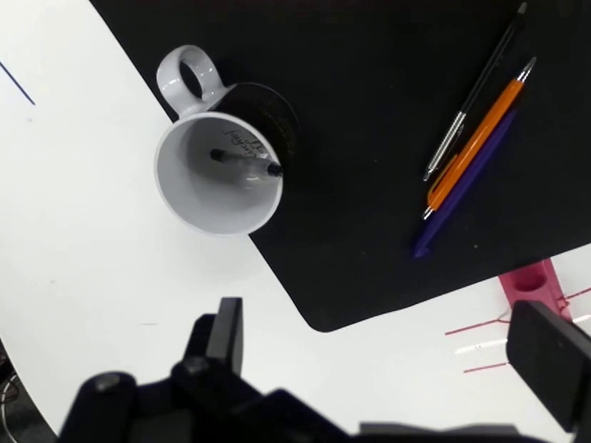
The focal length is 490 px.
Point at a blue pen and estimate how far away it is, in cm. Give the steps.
Pixel: (436, 220)
Edges: (414, 257), (510, 111)
Apparent span = sqrt((510 - 414)^2 + (257 - 111)^2) = 175 px
Actual span: about 13.6 cm
Distance from the camera = focal length * actual span / apparent span = 490 * 13.6 / 175 = 38.1 cm
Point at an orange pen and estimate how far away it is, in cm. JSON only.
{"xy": [458, 165], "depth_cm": 38.0}
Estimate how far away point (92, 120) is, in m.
0.429
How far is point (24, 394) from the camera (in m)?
1.929
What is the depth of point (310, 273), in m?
0.467
